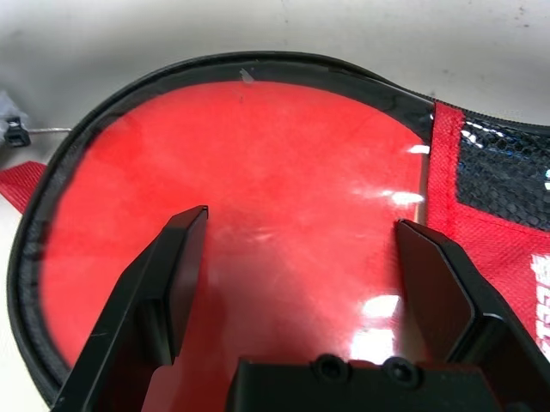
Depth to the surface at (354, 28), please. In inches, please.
8.6
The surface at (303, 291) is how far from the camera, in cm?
12.4
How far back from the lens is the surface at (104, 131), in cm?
14.6
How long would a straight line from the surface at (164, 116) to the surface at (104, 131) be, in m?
0.027
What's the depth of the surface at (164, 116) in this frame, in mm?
148
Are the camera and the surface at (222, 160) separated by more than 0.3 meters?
No
